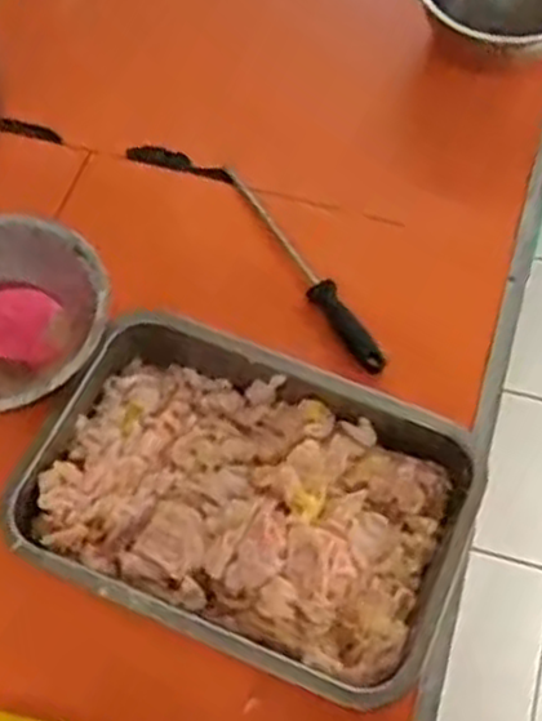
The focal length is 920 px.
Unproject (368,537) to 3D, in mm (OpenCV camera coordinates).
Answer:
(69, 125, 648)

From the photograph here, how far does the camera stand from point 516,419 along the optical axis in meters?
1.58

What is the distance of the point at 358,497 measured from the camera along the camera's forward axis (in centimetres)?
67.0

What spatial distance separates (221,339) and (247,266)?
12.9 centimetres

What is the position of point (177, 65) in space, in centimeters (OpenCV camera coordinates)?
(-12.7, -40.3, 125.8)

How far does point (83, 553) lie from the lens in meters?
0.67

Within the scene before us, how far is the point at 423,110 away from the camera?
1.13 meters

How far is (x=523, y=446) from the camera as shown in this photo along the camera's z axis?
1554mm

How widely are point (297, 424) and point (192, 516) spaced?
103 millimetres

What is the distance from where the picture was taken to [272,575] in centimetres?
62.2

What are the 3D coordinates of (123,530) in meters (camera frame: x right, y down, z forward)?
(-0.106, 0.122, 0.664)

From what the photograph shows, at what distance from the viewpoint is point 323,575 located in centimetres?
62.0

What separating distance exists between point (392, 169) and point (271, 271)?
0.47 metres

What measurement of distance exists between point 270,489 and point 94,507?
0.416 feet

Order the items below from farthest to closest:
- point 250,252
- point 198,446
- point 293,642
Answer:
point 250,252, point 198,446, point 293,642

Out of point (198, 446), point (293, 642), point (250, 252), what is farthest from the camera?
point (250, 252)

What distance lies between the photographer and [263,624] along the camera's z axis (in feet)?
2.08

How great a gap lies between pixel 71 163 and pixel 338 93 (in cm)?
45.9

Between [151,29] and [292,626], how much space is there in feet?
2.89

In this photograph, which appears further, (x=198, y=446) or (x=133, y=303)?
(x=133, y=303)

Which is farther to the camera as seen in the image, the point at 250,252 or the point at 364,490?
the point at 250,252

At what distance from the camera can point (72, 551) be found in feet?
2.19
